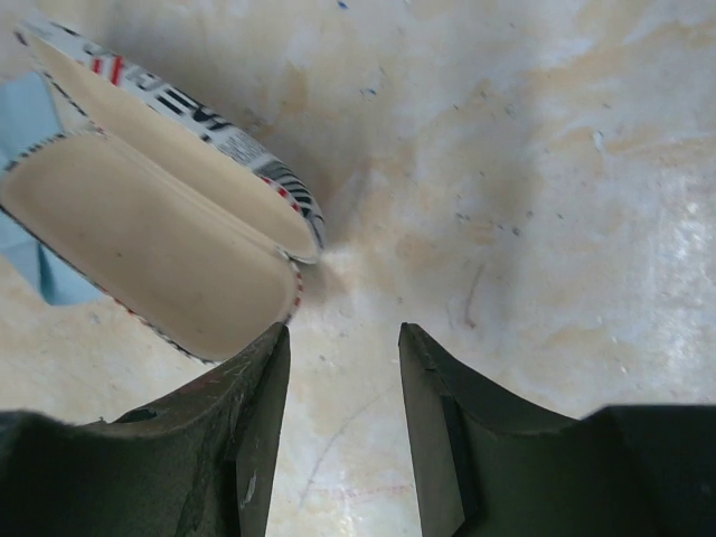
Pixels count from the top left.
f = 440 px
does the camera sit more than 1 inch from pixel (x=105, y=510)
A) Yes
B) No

A) Yes

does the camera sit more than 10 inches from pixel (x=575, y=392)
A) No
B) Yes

A) No

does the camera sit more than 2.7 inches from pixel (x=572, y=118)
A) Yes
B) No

A) Yes

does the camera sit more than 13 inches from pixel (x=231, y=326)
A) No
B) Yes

A) No

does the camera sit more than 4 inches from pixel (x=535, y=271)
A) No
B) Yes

B) Yes

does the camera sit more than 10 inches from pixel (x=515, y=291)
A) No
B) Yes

A) No

